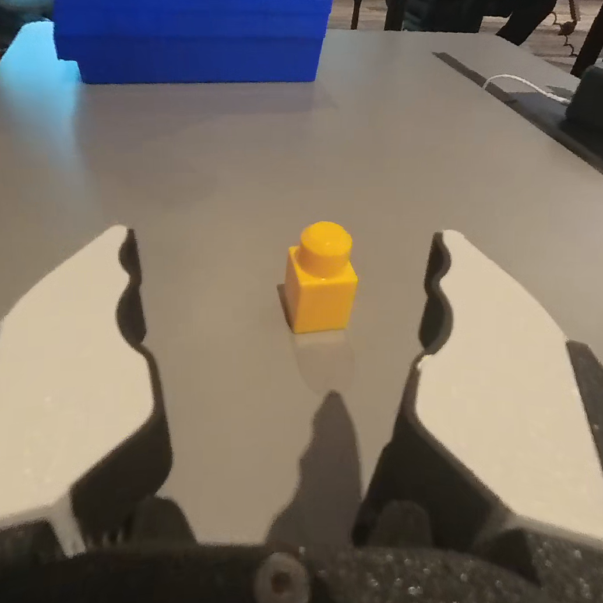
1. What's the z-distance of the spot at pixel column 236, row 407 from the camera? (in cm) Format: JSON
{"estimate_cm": 22.9}
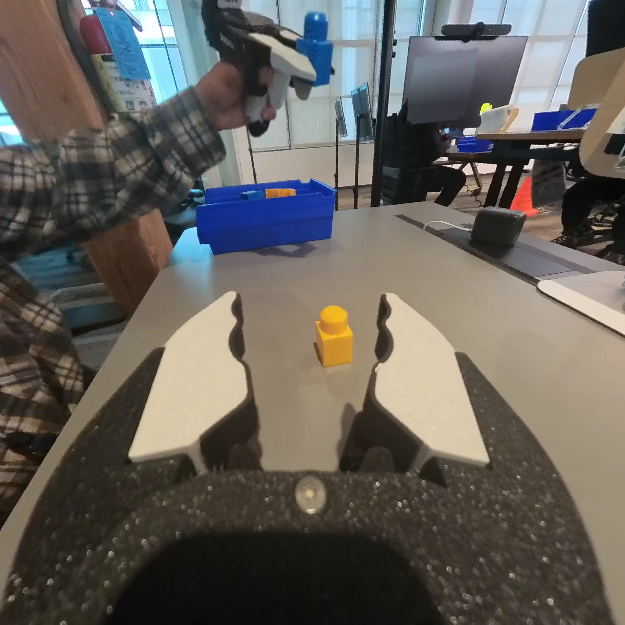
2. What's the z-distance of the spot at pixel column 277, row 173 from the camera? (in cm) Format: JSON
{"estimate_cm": 477.8}
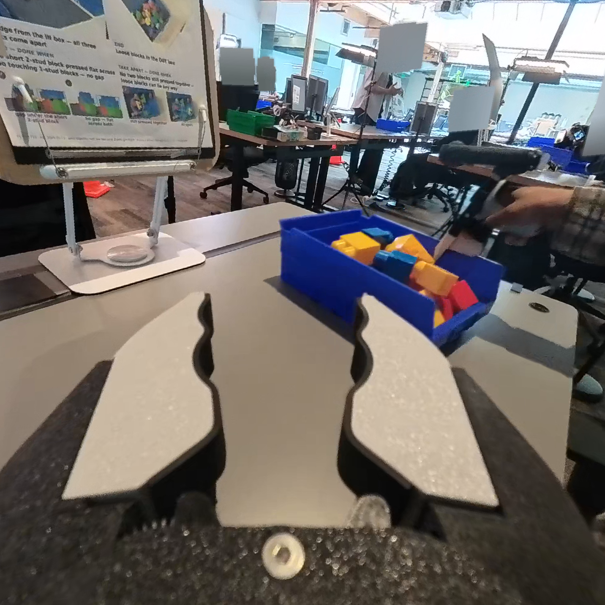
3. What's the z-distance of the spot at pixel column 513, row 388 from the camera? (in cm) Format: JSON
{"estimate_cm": 44.2}
